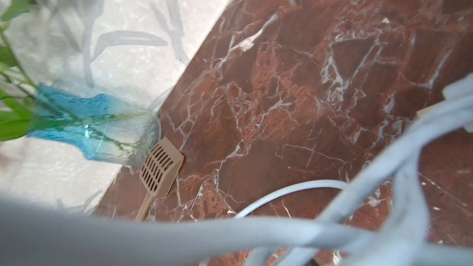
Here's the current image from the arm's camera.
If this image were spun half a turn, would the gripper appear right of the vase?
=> no
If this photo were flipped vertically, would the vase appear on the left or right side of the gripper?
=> left
